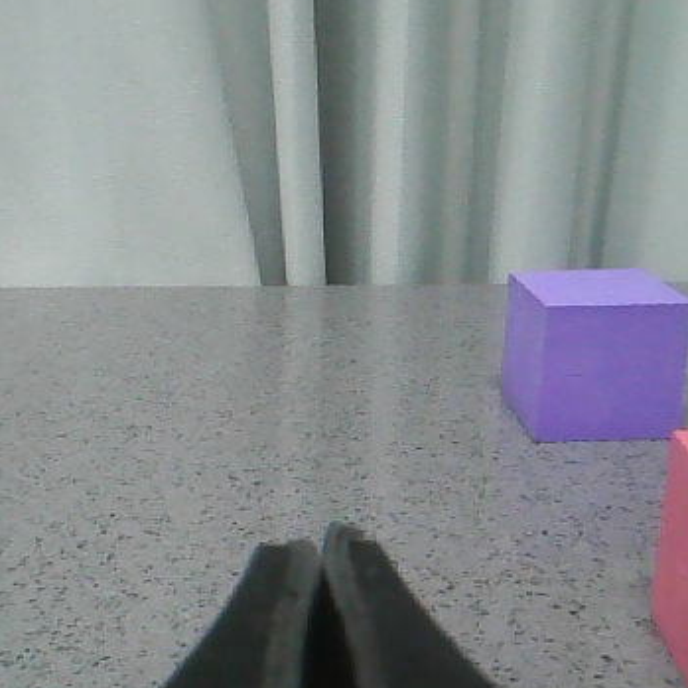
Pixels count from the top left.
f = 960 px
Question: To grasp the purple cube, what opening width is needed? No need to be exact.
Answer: 8 cm.

